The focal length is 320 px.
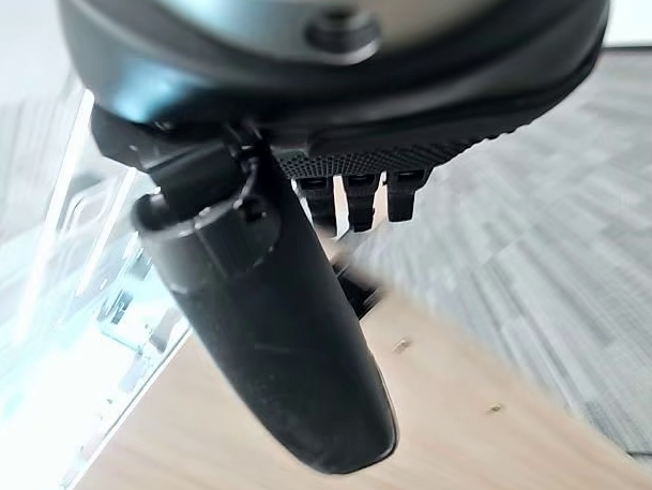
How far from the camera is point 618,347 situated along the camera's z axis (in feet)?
2.434

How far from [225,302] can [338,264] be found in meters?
0.128

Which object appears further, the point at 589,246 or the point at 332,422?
the point at 589,246

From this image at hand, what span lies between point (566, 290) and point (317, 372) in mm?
1079

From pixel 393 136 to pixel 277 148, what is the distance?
2.2 cm

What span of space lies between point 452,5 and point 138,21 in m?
0.042

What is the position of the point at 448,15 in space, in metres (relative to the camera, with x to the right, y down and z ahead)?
(0.017, -0.031, 0.045)

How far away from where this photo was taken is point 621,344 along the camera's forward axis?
74.1cm

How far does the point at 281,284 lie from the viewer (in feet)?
0.183

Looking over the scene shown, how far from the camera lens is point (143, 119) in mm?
54

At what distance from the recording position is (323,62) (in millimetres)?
50

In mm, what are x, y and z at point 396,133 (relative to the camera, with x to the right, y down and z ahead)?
(13, -21, 61)

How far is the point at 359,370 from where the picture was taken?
66mm

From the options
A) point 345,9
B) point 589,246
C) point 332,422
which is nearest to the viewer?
point 345,9

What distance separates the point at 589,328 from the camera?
0.809 metres

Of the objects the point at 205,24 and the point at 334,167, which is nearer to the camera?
the point at 205,24

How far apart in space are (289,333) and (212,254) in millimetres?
20

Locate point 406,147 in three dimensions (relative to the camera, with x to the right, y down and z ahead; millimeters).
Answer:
(17, -21, 70)

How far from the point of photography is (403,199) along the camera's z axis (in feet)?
0.451

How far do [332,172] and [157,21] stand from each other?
0.044 m

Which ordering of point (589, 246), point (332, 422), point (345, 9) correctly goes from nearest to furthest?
1. point (345, 9)
2. point (332, 422)
3. point (589, 246)

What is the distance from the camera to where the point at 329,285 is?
6.3cm

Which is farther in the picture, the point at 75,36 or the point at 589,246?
the point at 589,246
